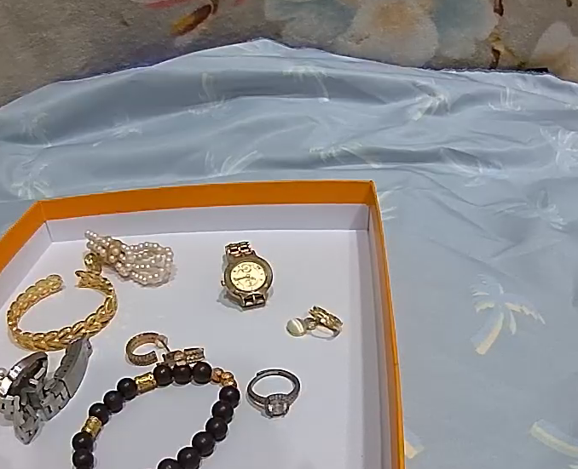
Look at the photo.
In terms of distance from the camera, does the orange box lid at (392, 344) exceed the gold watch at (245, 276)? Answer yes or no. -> no
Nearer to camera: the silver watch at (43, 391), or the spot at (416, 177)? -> the silver watch at (43, 391)
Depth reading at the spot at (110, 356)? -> about 0.221 metres
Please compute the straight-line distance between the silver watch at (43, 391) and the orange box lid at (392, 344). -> about 0.138 metres
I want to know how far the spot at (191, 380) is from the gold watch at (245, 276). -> about 0.062 metres
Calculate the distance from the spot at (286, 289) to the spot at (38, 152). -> about 0.327 metres
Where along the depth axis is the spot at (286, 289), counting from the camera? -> about 0.258 metres
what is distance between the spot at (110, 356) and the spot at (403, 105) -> about 0.303 metres
